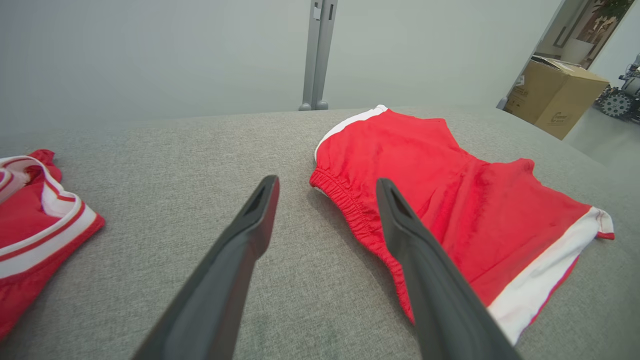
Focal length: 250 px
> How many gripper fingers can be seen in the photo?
Two gripper fingers can be seen.
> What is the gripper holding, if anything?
Nothing
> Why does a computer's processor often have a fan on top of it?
The fan carries heat away so that the processor doesn't overheat.
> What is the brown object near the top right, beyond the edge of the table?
A cardboard box
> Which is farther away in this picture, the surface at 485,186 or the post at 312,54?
the post at 312,54
